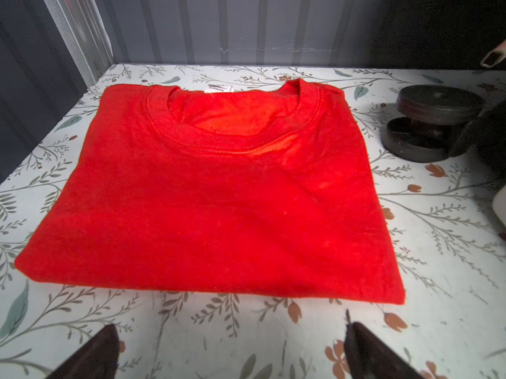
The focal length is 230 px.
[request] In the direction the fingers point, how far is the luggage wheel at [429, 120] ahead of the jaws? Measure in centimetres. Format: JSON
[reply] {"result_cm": 12.6}
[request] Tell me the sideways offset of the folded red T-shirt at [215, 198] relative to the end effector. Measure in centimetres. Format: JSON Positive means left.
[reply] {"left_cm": 1.0}
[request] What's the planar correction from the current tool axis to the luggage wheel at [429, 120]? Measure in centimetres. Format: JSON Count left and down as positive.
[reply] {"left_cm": -15.7, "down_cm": -6.2}
